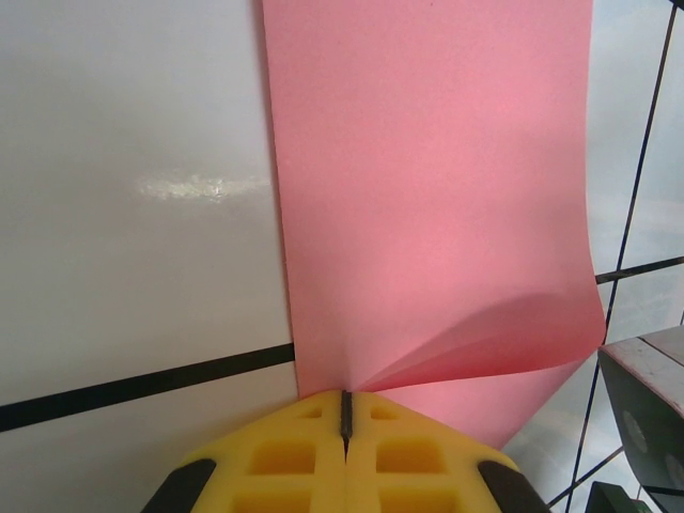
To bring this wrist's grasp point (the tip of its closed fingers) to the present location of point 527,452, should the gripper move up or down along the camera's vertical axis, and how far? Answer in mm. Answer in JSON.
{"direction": "down", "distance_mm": 38}

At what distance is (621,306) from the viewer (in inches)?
7.05

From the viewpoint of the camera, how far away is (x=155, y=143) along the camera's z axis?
0.062m

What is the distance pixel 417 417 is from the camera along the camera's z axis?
0.077 metres

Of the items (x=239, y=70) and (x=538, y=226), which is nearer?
(x=239, y=70)

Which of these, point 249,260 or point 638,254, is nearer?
point 249,260

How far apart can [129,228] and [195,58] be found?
0.089 ft

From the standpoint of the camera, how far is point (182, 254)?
68mm

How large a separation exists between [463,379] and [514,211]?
50mm

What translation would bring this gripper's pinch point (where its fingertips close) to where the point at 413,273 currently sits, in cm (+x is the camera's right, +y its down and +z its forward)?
(1.6, -3.1, 0.6)

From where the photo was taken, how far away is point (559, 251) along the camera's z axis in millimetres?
137

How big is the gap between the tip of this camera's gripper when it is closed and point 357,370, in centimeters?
1.0

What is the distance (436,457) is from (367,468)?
1.4 centimetres

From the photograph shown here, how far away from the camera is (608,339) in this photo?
0.178 meters

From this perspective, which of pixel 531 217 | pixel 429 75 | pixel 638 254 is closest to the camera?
pixel 429 75

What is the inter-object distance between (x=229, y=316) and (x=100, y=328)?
2.0 cm

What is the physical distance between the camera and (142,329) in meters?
0.067

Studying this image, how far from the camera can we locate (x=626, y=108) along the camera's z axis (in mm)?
144

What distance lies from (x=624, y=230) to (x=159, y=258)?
171 mm

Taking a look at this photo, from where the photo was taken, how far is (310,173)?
78mm

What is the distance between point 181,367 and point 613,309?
0.575 feet

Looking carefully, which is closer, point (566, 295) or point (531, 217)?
point (531, 217)

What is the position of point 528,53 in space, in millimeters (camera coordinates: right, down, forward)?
(48, -52, 107)

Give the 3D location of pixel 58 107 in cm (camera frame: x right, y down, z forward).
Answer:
(-3.7, -2.0, 5.5)

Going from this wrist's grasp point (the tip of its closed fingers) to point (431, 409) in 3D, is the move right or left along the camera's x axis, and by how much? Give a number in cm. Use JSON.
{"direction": "right", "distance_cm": 2.4}

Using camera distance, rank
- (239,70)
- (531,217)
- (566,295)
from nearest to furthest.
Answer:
(239,70) → (531,217) → (566,295)

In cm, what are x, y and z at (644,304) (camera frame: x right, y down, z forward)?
(14.2, 2.1, 19.5)
